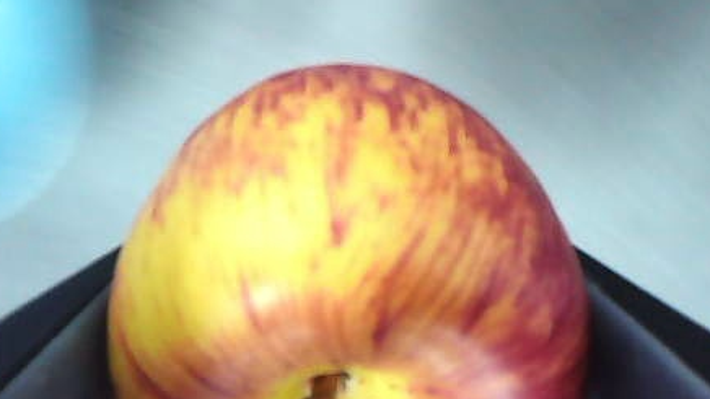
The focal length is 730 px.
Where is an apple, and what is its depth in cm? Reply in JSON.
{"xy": [349, 272], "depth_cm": 8.4}
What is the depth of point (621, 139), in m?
0.218
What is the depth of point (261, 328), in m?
0.084
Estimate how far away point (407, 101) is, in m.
0.096
